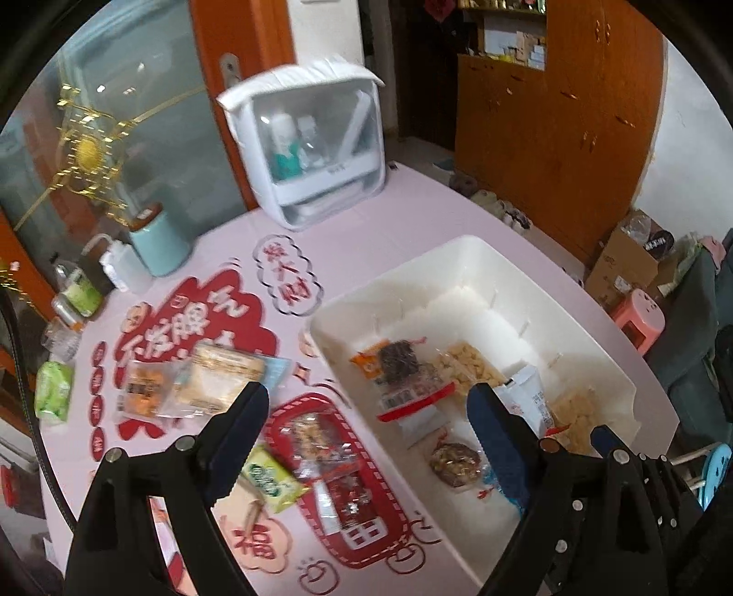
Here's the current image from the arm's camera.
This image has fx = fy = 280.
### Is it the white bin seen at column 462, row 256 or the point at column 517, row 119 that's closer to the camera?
Looks like the white bin seen at column 462, row 256.

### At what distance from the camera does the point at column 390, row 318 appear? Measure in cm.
About 36.6 cm.

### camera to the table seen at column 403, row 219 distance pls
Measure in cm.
It's about 52.8 cm away.

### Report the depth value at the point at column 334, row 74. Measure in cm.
That's 36.1 cm.

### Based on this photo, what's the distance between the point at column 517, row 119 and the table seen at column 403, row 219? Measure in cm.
That's roughly 158.1 cm.

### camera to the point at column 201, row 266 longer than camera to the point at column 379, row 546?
yes

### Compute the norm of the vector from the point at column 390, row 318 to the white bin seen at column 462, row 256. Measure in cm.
Roughly 13.0 cm.

